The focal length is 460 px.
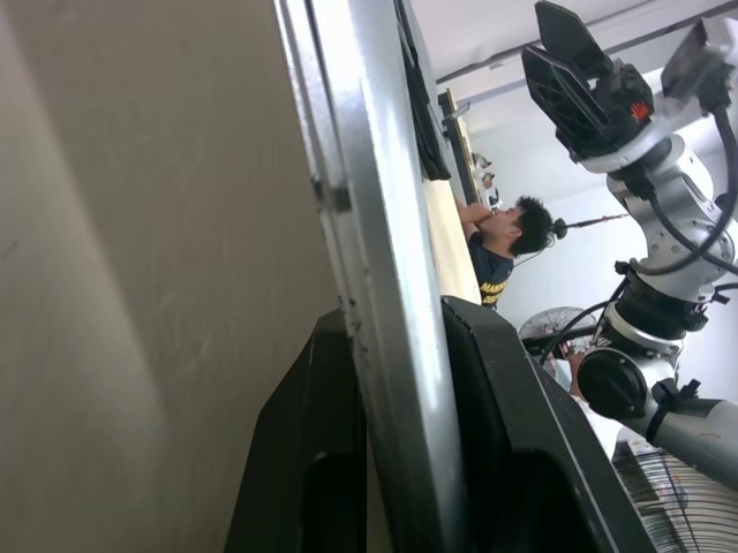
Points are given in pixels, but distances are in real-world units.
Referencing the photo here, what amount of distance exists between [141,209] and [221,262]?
0.065 feet

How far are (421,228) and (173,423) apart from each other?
0.190ft

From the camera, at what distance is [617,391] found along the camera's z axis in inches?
15.69

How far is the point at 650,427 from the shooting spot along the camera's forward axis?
394 millimetres

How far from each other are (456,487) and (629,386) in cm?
40.0

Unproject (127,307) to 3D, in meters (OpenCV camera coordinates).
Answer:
(-0.050, 0.007, 0.094)

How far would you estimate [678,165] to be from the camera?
31.8 cm

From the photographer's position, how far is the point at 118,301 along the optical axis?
9.4 cm

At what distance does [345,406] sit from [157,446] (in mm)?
39

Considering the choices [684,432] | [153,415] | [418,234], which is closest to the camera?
[418,234]

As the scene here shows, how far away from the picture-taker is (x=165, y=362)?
0.306ft

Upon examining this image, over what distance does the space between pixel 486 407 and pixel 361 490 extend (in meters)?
0.020

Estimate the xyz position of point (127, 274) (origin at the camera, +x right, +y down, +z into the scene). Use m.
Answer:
(-0.049, 0.000, 0.093)

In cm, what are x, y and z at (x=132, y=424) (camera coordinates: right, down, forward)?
(-4.5, 2.9, 8.7)

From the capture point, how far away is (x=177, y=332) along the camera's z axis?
0.309 ft

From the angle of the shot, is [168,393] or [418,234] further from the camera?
[168,393]

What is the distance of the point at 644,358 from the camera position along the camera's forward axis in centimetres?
39.5

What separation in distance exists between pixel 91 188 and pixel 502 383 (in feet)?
0.286

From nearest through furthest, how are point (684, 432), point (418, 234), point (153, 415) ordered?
point (418, 234)
point (153, 415)
point (684, 432)

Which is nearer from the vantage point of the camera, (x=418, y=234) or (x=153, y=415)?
(x=418, y=234)

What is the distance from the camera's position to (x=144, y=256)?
0.308 ft

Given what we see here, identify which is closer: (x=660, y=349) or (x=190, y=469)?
(x=190, y=469)

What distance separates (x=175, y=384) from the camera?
9.2 cm
